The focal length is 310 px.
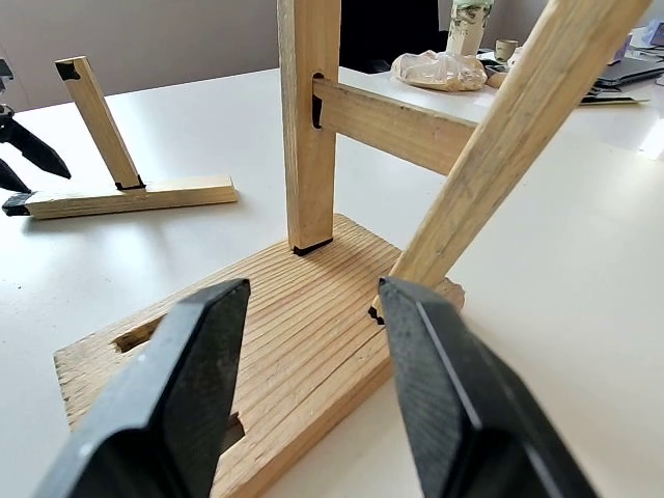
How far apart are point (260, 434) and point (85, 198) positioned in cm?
31.4

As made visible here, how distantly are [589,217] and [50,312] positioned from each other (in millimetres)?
482

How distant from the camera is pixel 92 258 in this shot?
10.97 inches

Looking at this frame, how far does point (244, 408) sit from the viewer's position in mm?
151

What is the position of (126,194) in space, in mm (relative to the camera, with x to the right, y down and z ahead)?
(-206, -75, 325)

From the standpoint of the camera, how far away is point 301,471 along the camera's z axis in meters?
0.15

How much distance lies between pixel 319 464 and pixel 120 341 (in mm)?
134

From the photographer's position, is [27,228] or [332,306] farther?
[27,228]

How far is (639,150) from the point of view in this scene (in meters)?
0.42

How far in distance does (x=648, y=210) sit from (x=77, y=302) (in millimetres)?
536

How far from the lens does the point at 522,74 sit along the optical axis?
10.7 centimetres

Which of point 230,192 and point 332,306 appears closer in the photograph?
point 332,306

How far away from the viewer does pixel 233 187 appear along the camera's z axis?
350mm

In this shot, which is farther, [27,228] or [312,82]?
[27,228]

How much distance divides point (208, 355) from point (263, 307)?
134mm

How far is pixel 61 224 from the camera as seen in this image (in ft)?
1.05

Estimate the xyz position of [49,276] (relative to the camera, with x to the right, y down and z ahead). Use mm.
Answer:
(-230, 7, 261)

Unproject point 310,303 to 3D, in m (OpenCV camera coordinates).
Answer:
(-0.010, 0.024, 0.205)

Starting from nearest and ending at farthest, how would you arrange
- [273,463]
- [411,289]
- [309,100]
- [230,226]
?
1. [411,289]
2. [273,463]
3. [309,100]
4. [230,226]

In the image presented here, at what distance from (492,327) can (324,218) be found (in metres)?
0.14

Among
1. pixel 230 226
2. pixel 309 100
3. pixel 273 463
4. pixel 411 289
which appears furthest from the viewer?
pixel 230 226

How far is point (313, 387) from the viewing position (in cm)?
16.0

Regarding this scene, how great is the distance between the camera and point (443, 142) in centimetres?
14.6
